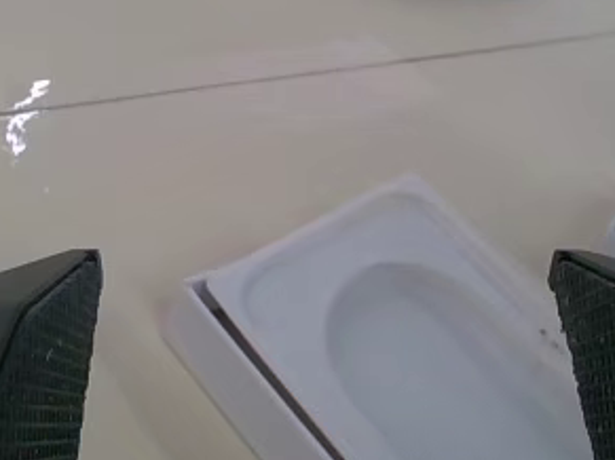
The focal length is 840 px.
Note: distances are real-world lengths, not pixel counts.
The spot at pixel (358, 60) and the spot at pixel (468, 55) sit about 9.0 centimeters from each other.
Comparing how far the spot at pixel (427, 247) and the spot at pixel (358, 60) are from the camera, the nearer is the spot at pixel (427, 247).
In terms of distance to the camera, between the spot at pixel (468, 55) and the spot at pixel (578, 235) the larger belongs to the spot at pixel (468, 55).
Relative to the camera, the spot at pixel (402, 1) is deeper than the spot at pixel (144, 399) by 28.9 centimeters.
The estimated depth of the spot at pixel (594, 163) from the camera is 43.1 centimeters.
